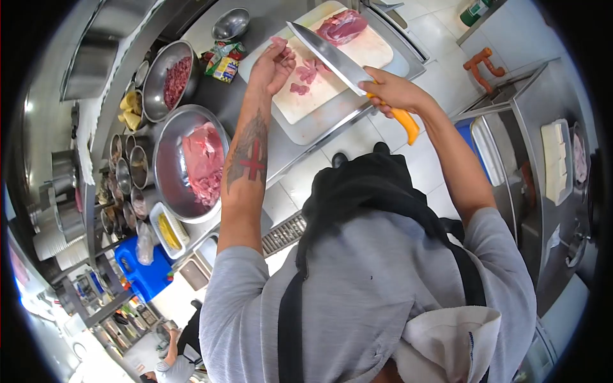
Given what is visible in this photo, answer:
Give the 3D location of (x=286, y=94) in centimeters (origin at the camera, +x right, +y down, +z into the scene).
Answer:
(-5.0, -27.4, 46.5)

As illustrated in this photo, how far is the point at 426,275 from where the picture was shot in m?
0.170

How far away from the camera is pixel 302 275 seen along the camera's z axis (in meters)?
0.217

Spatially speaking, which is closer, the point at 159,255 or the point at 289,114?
the point at 289,114

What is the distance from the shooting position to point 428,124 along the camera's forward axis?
27.9cm

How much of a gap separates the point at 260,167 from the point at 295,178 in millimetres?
1122

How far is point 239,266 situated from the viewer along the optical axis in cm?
24.5

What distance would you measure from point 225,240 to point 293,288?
14.2 cm

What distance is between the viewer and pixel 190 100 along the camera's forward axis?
0.544 meters

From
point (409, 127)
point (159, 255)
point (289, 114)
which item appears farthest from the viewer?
point (159, 255)

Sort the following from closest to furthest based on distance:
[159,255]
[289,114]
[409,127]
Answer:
[409,127], [289,114], [159,255]

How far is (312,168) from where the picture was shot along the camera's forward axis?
143.7 centimetres

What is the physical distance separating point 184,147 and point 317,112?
40.9cm

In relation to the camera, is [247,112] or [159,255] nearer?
[247,112]

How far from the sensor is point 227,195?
0.338 metres

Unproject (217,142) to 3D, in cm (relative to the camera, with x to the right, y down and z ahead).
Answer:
(-25.1, -15.8, 50.0)

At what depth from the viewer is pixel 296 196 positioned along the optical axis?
1.543 metres

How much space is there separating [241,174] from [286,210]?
125.9 centimetres

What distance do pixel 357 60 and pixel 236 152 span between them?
1.260 feet

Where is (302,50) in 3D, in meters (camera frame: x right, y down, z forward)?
(-0.009, -0.410, 0.430)

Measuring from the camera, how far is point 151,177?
0.594 meters

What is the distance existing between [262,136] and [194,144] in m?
0.279
